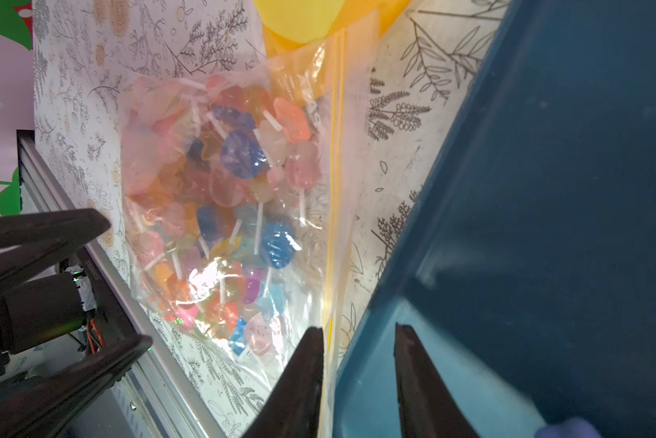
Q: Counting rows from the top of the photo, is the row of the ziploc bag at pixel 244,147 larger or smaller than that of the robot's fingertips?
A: smaller
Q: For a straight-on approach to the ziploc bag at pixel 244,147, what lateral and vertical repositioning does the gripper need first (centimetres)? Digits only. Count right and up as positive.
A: -5.8, 4.4
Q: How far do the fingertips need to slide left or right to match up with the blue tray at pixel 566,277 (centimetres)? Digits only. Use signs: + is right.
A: 6.6
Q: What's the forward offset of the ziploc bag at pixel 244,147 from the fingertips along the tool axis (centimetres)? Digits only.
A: 6.9
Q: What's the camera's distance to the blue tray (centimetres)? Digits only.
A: 8.7
